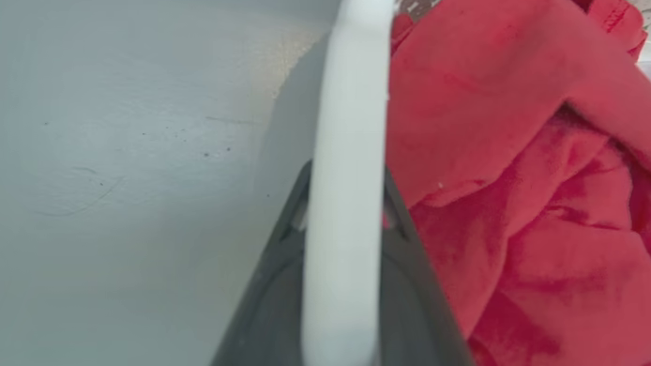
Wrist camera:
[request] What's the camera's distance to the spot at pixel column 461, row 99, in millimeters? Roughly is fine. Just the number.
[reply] 117
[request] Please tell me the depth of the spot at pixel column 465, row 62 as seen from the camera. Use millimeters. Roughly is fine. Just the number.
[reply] 121
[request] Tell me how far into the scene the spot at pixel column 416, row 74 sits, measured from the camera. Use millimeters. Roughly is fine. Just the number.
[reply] 122
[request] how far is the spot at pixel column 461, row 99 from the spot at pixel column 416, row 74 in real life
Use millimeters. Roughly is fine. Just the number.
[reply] 14
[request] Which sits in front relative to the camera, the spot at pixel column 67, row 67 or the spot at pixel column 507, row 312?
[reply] spot at pixel column 507, row 312
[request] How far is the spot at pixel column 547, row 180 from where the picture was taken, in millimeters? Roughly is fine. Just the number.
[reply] 113
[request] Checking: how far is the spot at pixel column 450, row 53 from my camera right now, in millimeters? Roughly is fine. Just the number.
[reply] 122
